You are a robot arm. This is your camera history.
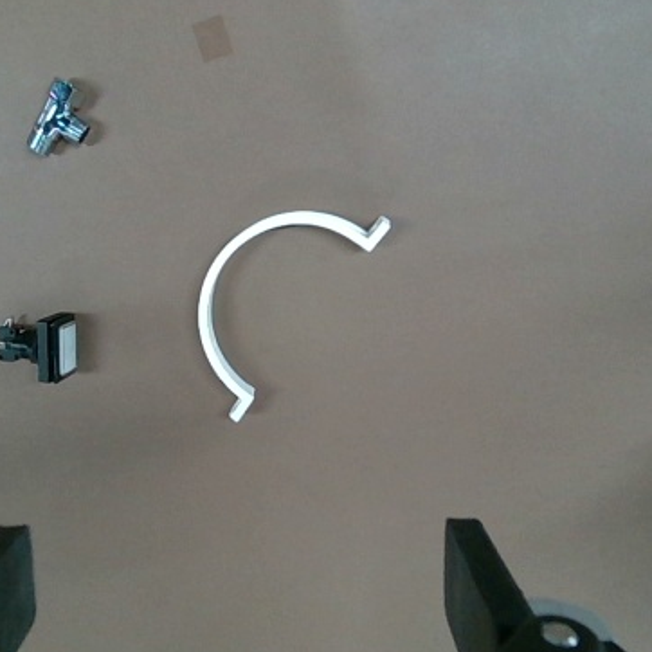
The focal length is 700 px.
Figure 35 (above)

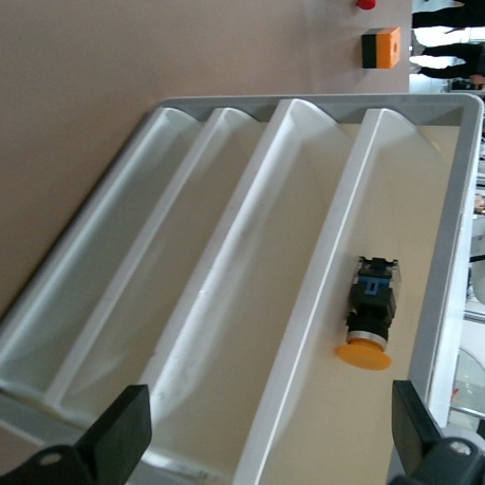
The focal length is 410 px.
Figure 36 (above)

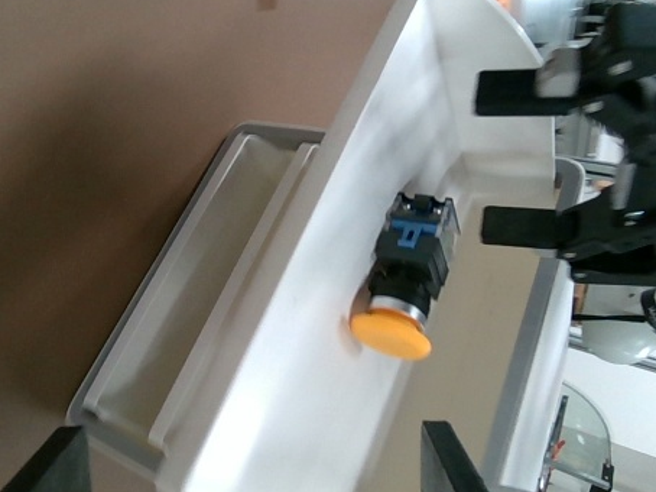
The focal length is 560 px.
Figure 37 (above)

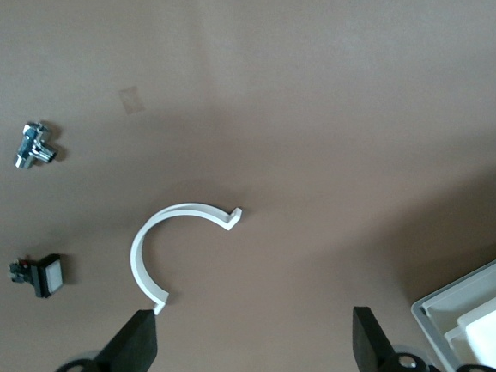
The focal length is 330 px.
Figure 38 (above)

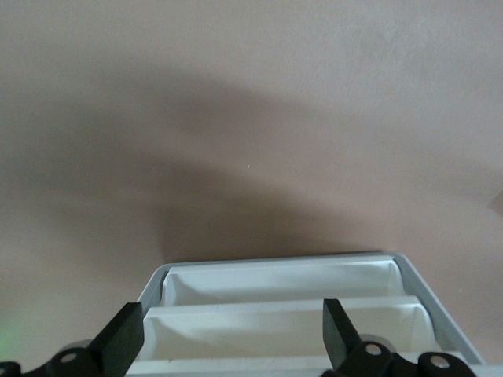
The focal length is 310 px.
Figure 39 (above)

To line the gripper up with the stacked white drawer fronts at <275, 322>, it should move 3.0 cm to the right and 6.5 cm down.
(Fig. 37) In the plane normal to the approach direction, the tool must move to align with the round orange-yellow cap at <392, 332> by 5.7 cm to the right and 0.1 cm up.
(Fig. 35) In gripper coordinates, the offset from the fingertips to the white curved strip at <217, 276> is 4.4 cm to the left, 2.6 cm up and 37.7 cm forward.
